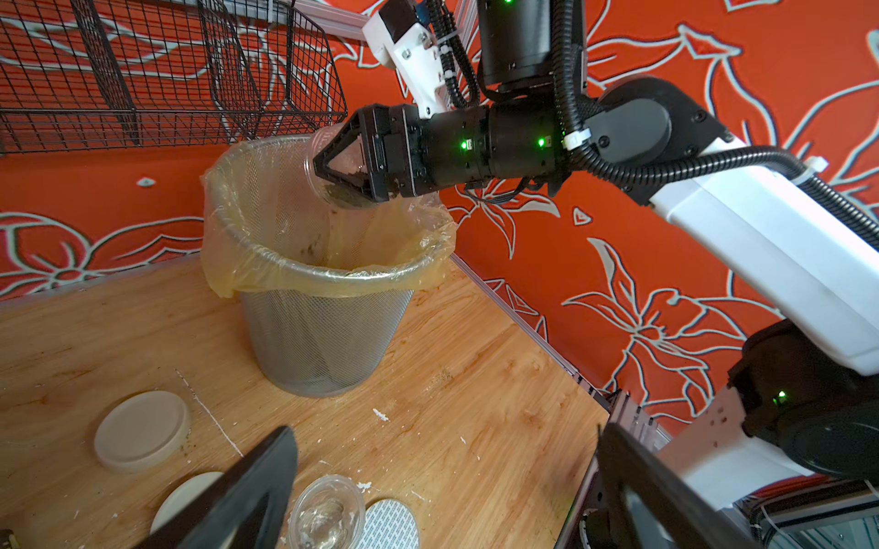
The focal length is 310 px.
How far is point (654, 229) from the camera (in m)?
0.57
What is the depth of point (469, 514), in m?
0.43
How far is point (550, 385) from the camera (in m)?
0.64
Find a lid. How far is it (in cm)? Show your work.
Pixel: (144, 429)
Edge pixels: (121, 403), (162, 460)
Span in the image = √((162 - 121)² + (460 - 403)²) = 70 px
True span ≈ 9.0 cm
Distance = focal length × true span / span in the image = 310 × 9.0 / 70 = 39.9 cm
